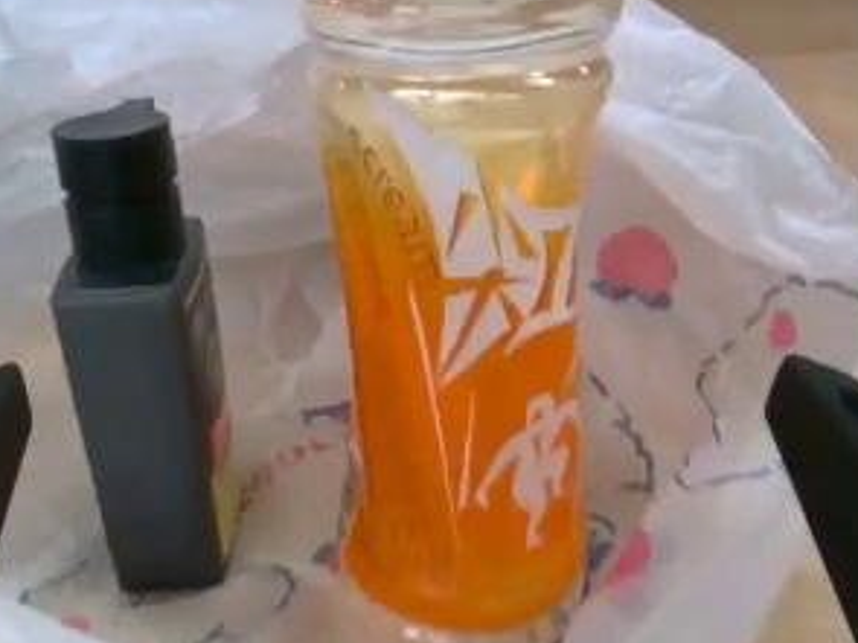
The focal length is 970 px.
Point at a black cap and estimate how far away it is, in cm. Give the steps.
Position in the image: (117, 158)
Opposite edges: (106, 111), (138, 268)
Span in pixels = √((138 − 106)² + (268 − 111)²) = 160 px
Real span ≈ 3.3 cm
Distance from the camera = focal length × real span / span in pixels = 970 × 3.3 / 160 = 20.0 cm
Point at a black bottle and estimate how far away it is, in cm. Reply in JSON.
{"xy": [129, 301], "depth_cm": 19.6}
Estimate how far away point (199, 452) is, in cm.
21.6
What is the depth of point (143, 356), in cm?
20.0
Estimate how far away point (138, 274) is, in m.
0.201
